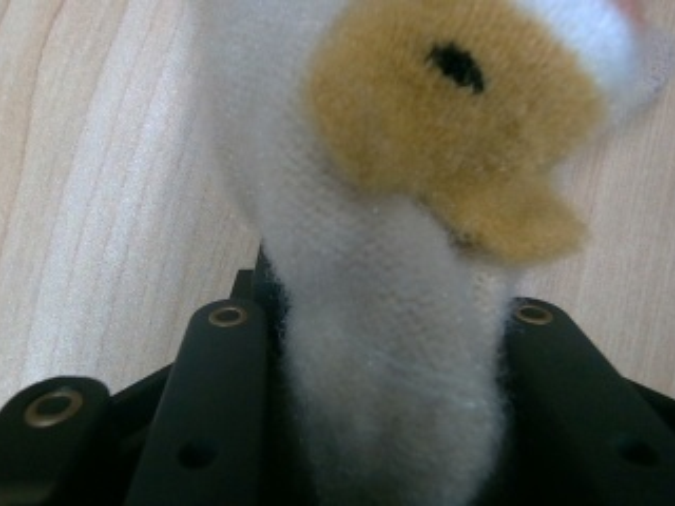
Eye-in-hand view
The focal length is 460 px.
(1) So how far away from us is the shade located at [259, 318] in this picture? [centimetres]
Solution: Not in the image.
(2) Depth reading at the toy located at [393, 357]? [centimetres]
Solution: 6.7
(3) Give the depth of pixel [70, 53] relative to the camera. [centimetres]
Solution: 11.5
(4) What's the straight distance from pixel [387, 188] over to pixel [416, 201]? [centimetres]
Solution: 0.5
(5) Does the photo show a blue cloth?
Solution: No.
